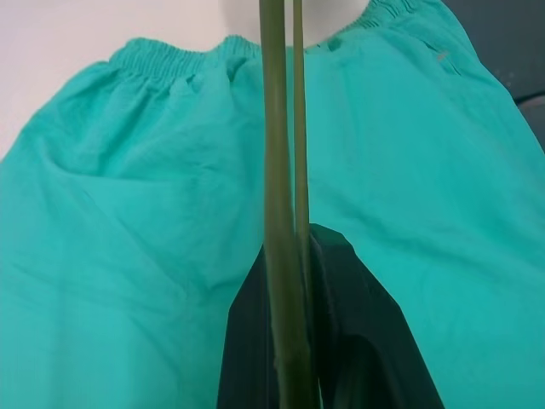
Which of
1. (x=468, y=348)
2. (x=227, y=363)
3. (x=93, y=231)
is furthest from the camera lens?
(x=93, y=231)

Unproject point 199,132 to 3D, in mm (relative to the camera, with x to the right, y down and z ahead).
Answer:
(-42, -41, 186)

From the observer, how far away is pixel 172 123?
0.668 feet

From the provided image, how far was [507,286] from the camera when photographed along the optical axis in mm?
137

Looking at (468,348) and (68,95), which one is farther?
(68,95)

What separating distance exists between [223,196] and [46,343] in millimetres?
108

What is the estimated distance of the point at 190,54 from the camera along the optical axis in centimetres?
23.7

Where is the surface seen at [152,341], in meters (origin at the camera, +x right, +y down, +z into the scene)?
(-0.054, 0.059, 0.146)

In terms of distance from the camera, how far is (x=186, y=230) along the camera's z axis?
0.542ft

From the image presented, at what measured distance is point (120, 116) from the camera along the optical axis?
0.220m

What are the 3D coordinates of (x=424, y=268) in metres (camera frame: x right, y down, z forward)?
(0.064, 0.027, 0.143)

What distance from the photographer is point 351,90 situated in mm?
170

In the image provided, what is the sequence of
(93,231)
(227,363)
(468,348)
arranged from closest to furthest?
(227,363)
(468,348)
(93,231)

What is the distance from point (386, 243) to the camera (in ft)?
0.480

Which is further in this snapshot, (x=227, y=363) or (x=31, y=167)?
(x=31, y=167)

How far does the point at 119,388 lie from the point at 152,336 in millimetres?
25

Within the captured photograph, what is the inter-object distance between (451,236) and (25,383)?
20.2 cm

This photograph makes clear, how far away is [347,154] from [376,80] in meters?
0.050

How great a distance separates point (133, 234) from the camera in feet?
0.562

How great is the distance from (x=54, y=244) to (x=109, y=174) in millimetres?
50

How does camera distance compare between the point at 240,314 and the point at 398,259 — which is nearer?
the point at 240,314

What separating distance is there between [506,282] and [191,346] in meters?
0.135

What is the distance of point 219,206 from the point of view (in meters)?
0.168
